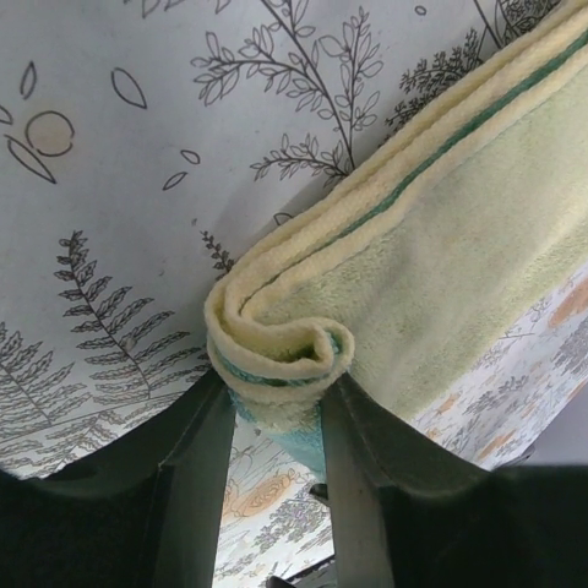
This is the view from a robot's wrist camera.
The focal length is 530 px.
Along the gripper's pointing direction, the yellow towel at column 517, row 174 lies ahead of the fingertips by 4.6cm.
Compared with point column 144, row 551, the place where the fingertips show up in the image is higher.
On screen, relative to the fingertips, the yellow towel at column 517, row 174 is higher.
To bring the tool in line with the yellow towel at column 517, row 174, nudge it right.
